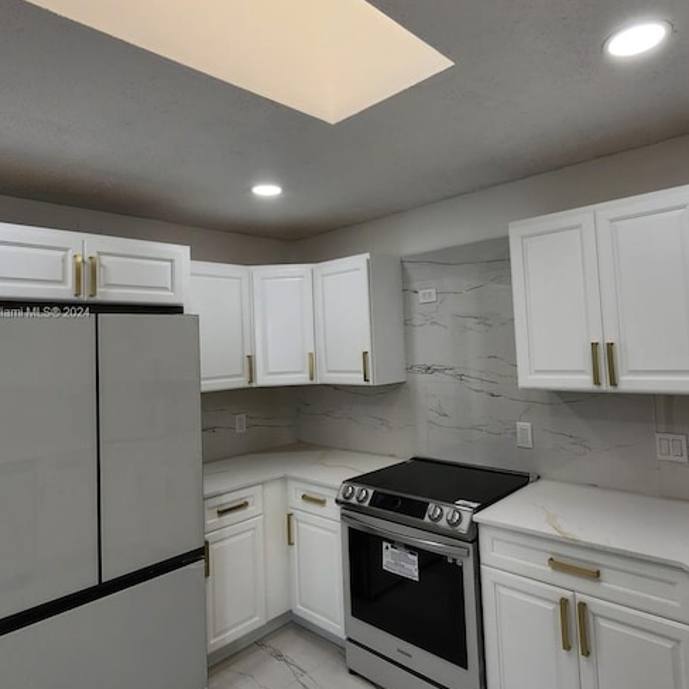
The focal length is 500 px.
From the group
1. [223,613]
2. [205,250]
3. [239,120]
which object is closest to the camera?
[239,120]

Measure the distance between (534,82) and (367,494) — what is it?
6.21ft

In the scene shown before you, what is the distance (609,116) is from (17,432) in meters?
2.52

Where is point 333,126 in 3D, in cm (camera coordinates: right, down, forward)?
(-4, -83, 184)

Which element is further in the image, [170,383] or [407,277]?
[407,277]

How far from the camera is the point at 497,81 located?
1.55 m

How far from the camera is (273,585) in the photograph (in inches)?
116

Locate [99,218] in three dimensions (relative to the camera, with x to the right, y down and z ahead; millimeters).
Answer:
(-1389, -727, 2867)

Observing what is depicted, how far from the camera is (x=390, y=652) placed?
8.00ft

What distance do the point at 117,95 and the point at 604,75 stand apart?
156 centimetres

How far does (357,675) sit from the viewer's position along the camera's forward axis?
8.56ft

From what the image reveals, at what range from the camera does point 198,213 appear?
3008mm

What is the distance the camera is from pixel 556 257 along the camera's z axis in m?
2.13

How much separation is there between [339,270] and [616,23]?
1.99 meters

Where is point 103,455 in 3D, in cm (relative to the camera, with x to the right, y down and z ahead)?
(-99, 45, 214)

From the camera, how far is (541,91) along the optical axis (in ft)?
5.33

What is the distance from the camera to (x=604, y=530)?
1.84 m

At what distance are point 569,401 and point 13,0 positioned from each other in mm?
2482

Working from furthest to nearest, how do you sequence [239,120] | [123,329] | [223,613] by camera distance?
[223,613] → [123,329] → [239,120]

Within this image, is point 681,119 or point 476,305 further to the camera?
point 476,305

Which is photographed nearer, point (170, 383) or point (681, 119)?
point (681, 119)

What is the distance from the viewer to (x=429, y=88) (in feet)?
5.20

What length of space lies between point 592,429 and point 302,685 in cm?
187
